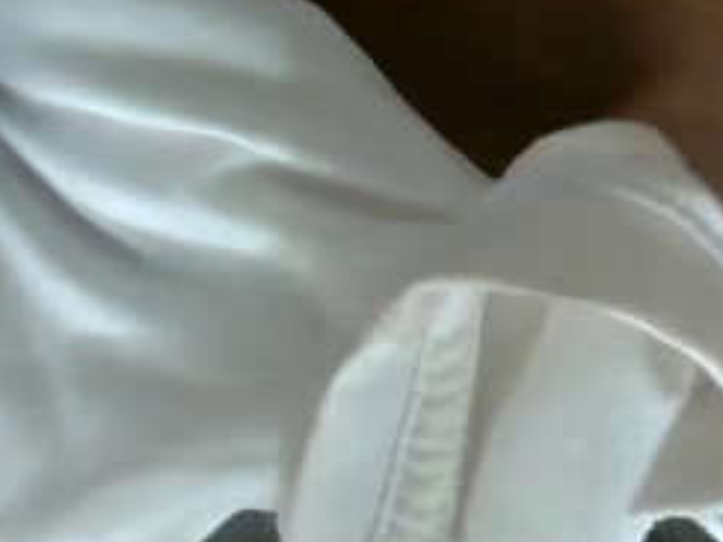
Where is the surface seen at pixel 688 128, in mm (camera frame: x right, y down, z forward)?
(61, -26, 172)

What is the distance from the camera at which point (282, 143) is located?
15.9 cm

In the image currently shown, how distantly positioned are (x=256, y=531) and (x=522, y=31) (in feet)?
0.39

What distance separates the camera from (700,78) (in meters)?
0.17

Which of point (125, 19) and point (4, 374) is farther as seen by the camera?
point (4, 374)

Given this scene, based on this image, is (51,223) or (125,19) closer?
(125,19)

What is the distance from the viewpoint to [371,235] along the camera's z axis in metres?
0.16

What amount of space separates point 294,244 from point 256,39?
35 millimetres

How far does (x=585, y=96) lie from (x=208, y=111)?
69 mm

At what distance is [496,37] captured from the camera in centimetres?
17.9

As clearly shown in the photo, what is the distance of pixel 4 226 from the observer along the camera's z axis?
7.44 inches

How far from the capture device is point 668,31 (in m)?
0.17

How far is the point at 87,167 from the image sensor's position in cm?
17.7

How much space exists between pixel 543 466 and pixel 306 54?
77mm

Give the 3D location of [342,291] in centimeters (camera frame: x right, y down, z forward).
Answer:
(-0.3, 0.3, 16.3)

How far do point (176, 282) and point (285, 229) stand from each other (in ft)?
0.08

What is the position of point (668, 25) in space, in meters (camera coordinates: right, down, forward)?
(0.055, -0.044, 0.166)

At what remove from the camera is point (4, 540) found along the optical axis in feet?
0.59

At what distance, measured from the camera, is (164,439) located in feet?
0.56
